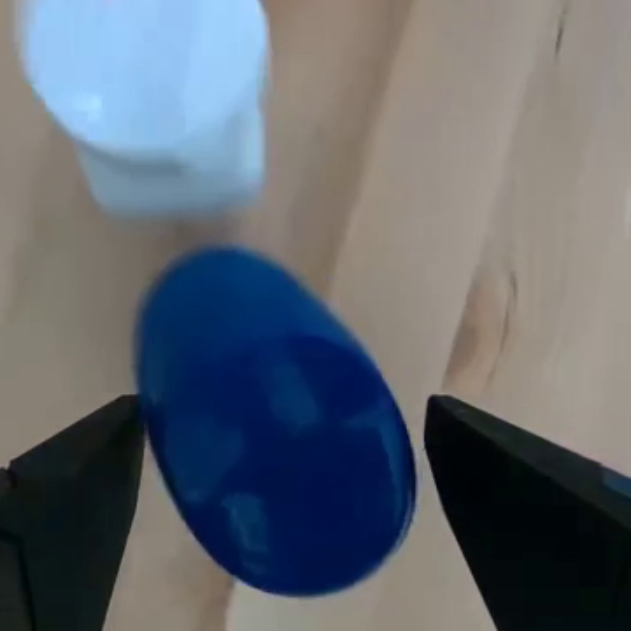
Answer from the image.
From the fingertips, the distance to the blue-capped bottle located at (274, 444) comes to 3cm.
